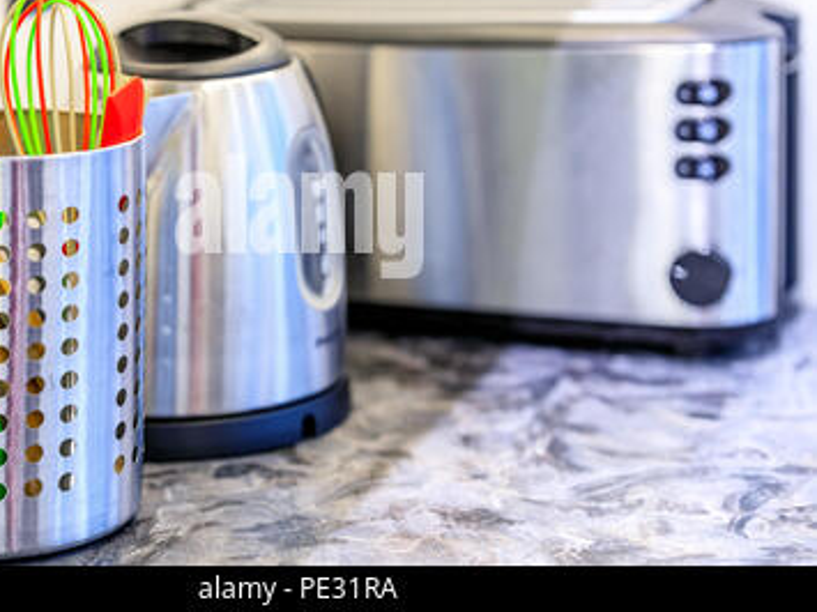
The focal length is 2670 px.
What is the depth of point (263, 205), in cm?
132.1
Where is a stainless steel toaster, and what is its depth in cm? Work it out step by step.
Pixel: (567, 155)
Edge pixels: (194, 3), (792, 219)
Span in the image = √((792 - 194)² + (219 - 3)²) = 636 px
Real span ≈ 34.9 cm
Depth = focal length · real span / span in the image = 2670 · 34.9 / 636 = 146.5 cm
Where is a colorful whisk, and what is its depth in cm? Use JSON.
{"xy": [42, 77], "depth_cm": 128.3}
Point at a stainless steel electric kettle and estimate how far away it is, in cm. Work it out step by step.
Pixel: (235, 240)
Edge pixels: (217, 19), (254, 447)
Span in the image = √((254 - 217)² + (447 - 19)²) = 430 px
Real span ≈ 21.3 cm
Depth = focal length · real span / span in the image = 2670 · 21.3 / 430 = 132.3 cm
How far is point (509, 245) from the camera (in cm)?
148.6
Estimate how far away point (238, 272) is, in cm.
131.9
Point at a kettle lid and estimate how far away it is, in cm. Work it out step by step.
Pixel: (199, 47)
Edge pixels: (120, 47), (286, 49)
Span in the image = √((286 - 120)² + (49 - 47)²) = 166 px
Real span ≈ 8.6 cm
Depth = focal length · real span / span in the image = 2670 · 8.6 / 166 = 138.3 cm
